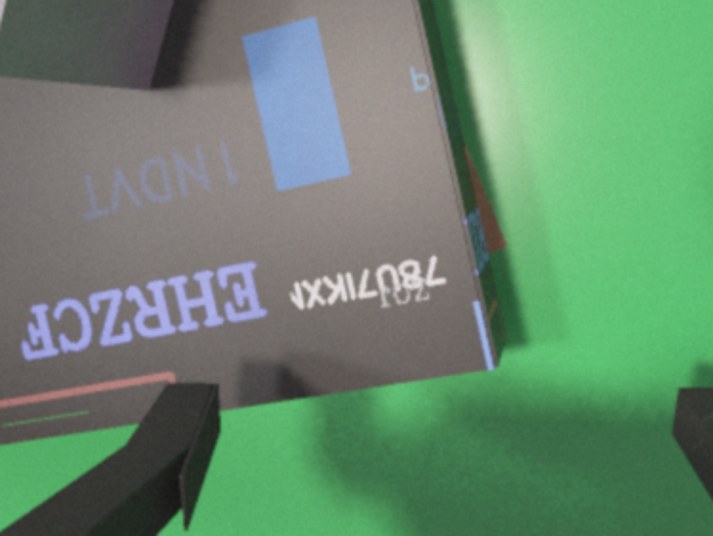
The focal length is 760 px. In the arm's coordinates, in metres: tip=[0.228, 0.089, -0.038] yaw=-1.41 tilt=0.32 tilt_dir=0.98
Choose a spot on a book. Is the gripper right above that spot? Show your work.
Book: at (214, 176)
Going straight down, the gripper lands at: (470, 356)
Offset right in the picture ≈ -0.056 m
Offset up in the picture ≈ 0.046 m
Picture right, in the arm's axes = (cos(yaw), sin(yaw)) = (cos(-1.41), sin(-1.41)) = (0.160, -0.987)
Picture up, in the arm's axes = (-sin(yaw), cos(yaw)) = (0.987, 0.160)
Move = offset right × picture right + offset up × picture up = -0.056 × (0.160, -0.987) + 0.046 × (0.987, 0.160) = (0.036, 0.063) m
Target = tip + move = (0.228, 0.089) + (0.036, 0.063) = (0.264, 0.152) m
Distance to move = √(0.036² + 0.063²) = 0.073 m
Lined up (within 0.02 m)? 0.073 ≥ 0.02, so no
